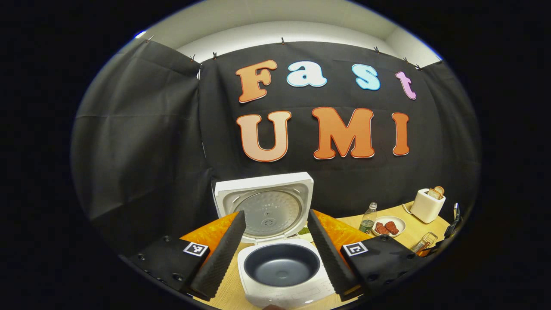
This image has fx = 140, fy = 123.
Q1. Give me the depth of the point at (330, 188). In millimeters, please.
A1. 702

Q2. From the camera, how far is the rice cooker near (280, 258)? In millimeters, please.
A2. 352

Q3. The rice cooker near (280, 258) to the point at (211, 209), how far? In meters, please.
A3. 0.716

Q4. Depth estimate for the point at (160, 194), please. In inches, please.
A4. 18.7

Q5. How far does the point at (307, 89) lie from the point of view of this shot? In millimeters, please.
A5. 654

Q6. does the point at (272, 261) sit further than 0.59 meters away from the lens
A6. no

